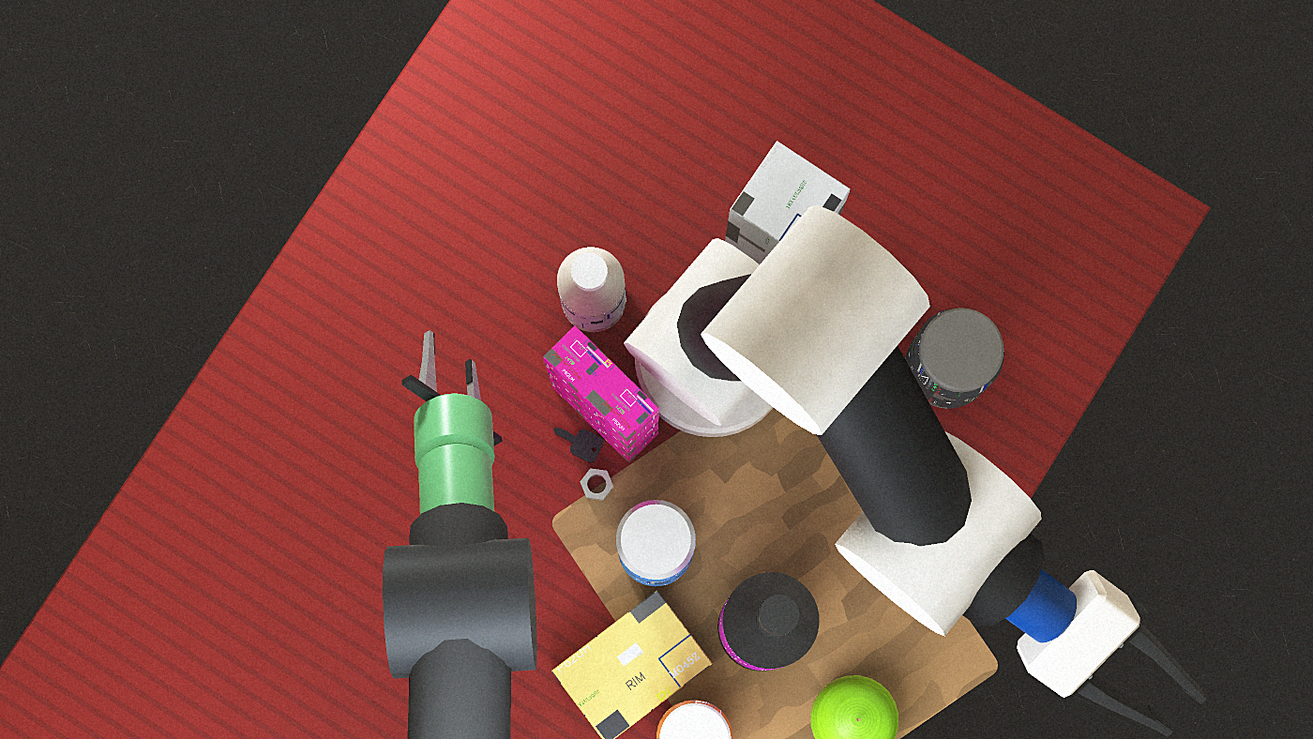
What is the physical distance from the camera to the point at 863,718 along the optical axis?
1963 millimetres

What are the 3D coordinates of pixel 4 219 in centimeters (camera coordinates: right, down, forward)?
(-81.6, -18.7, 292.7)

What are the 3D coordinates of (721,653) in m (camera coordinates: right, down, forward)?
(0.057, 0.247, 2.039)

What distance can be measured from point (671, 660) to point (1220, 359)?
3.842ft

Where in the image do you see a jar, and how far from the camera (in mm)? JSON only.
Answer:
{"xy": [956, 356], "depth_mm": 1971}

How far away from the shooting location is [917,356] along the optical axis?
6.525 ft

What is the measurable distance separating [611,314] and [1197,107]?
121.2 cm

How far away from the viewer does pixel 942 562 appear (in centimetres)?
168.0

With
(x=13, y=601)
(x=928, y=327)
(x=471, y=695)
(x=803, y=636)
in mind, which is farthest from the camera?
(x=13, y=601)

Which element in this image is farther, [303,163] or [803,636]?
[303,163]

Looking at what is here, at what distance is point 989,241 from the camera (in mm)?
2092

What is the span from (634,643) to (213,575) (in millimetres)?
377

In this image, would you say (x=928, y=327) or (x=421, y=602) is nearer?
(x=421, y=602)

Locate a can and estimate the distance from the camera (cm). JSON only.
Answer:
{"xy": [656, 542], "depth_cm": 193.1}

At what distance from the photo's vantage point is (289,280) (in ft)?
6.843

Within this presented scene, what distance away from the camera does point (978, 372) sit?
1969 millimetres

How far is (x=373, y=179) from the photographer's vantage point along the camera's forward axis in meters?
2.099

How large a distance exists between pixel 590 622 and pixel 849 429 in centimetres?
52.8

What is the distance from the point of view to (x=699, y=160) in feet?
6.895
